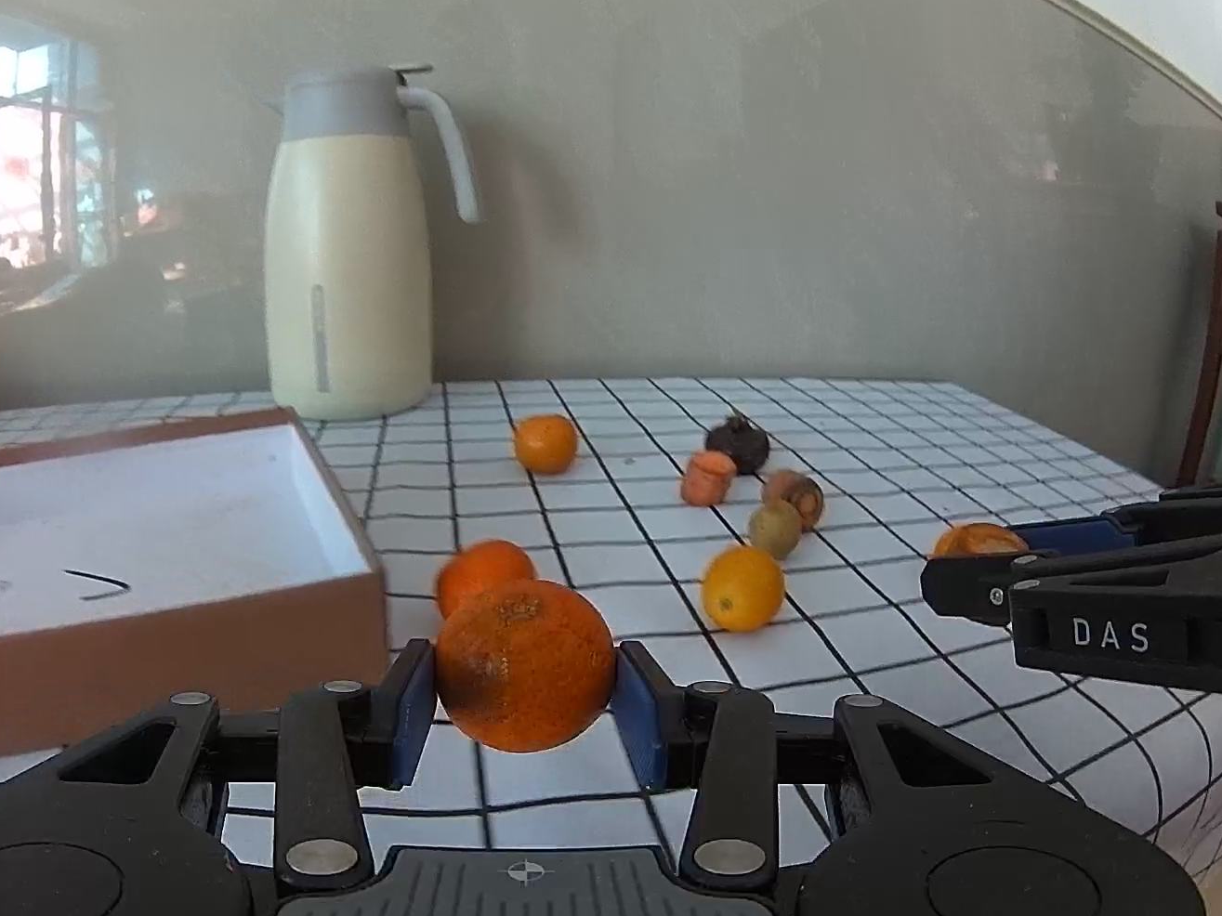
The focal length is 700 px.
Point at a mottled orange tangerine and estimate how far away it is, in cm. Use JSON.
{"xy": [524, 656], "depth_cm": 12.8}
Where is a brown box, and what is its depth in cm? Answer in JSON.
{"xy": [91, 666], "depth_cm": 18.4}
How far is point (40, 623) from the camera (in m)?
0.248
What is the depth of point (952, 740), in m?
0.078
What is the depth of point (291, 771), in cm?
7.6
